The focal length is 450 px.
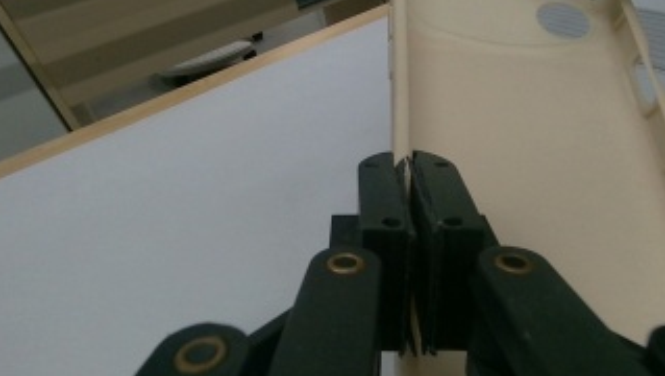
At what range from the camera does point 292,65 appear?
0.450 m

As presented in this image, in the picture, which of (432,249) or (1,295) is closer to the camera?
(432,249)

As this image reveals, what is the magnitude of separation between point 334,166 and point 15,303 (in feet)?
0.658

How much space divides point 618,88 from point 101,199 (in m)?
0.326

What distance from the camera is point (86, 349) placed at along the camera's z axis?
22.8cm

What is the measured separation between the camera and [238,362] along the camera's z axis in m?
0.055

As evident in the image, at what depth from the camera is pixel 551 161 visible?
0.126 m

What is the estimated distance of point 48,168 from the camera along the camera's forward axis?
39.2 centimetres

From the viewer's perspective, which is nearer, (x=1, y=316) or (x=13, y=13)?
(x=1, y=316)

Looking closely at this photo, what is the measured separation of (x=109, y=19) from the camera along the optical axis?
1276 mm

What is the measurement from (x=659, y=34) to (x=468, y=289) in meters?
0.377

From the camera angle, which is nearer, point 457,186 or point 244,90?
point 457,186

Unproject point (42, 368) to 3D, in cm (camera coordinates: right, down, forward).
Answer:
(-13.8, 8.6, 22.6)

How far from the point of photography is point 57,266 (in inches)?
11.21

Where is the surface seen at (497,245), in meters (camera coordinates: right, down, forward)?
(0.026, 0.009, 0.071)

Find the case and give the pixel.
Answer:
(528, 153)

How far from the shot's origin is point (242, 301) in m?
0.229

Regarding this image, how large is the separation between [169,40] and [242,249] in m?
1.306
